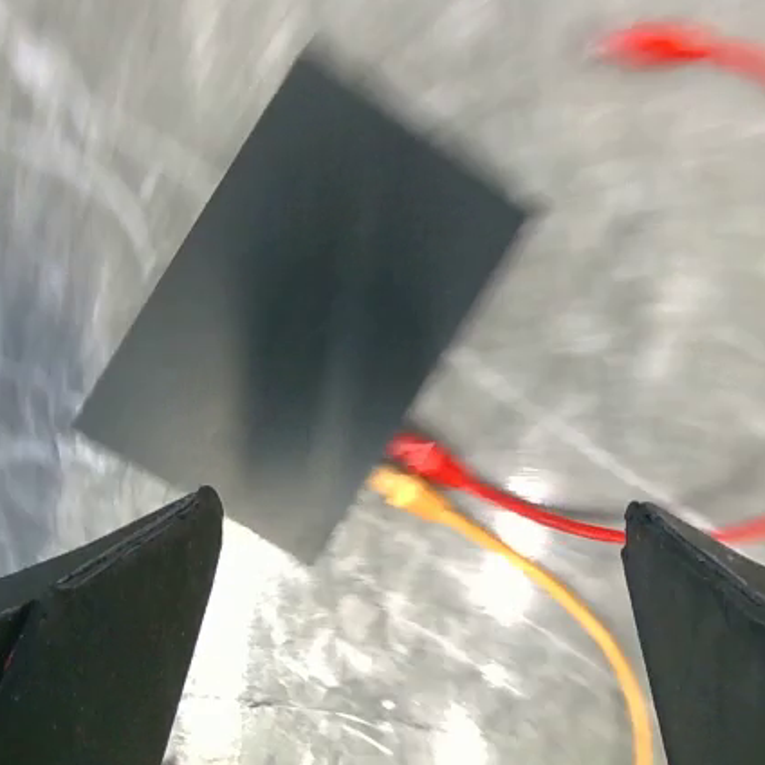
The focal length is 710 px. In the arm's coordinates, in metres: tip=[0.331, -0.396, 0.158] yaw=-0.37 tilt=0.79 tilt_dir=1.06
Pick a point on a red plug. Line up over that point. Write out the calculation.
Red plug: pixel (650, 42)
Where the gripper would land: (392, 447)
Error right in the picture ~ 0.104 m
Error up in the picture ~ 0.160 m
Picture right, in the arm's axes = (cos(yaw), sin(yaw)) = (cos(-0.37), sin(-0.37)) = (0.932, -0.362)
Picture up, in the arm's axes = (-sin(yaw), cos(yaw)) = (0.362, 0.932)
Move = error right * picture right + error up * picture up = 0.104 * (0.932, -0.362) + 0.160 * (0.362, 0.932) = (0.155, 0.111) m
Target = tip + move = (0.331, -0.396) + (0.155, 0.111) = (0.486, -0.285) m
Length of the move = sqrt(0.155**2 + 0.111**2) = 0.191 m
Lined up to begin with (within 0.02 m)? 0.191 >= 0.02, so no
